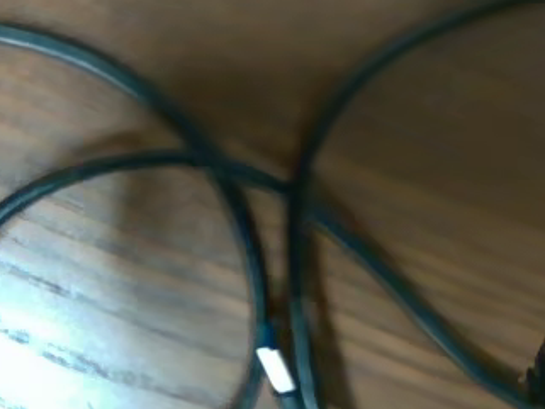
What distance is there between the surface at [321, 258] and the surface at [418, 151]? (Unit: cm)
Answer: 3.9 cm
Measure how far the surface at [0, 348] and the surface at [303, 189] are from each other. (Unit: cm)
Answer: 9.0 cm
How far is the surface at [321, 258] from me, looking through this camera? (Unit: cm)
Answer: 15.0 cm
